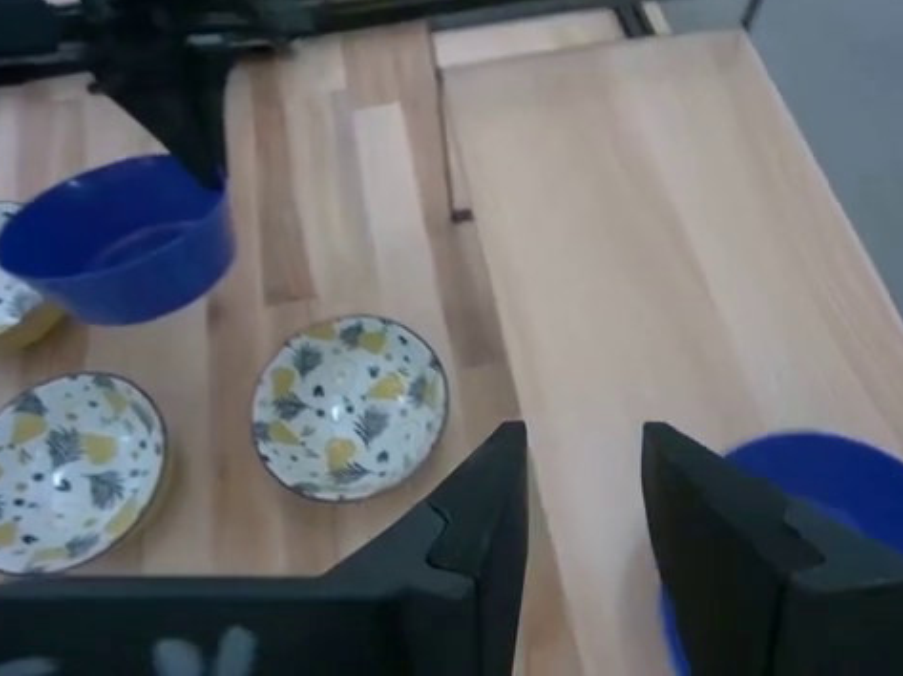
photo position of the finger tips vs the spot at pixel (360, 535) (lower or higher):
Higher
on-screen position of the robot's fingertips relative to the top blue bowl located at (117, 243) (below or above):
Below
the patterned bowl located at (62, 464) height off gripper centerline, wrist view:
Down 16.5cm
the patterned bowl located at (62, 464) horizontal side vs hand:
Left
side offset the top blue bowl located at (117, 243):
Left 26.1cm
